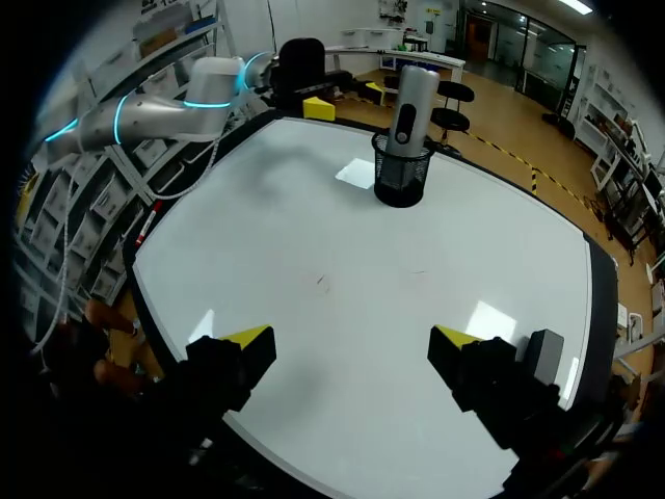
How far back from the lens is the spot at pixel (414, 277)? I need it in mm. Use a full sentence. Along the camera's viewing axis, the spot at pixel (414, 277) is 270 millimetres out.
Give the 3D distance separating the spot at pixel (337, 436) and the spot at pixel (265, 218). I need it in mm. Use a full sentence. The actual distance between the spot at pixel (337, 436) and the spot at pixel (265, 218) is close to 331 millimetres.
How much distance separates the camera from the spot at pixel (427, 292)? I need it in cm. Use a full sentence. Measured from the camera, the spot at pixel (427, 292) is 25.7 centimetres away.
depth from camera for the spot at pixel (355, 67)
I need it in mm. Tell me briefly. The spot at pixel (355, 67) sits 2874 millimetres from the camera.
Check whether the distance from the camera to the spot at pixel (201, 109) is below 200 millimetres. nope
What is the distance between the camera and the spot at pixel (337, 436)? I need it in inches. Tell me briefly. The depth of the spot at pixel (337, 436) is 7.0 inches.
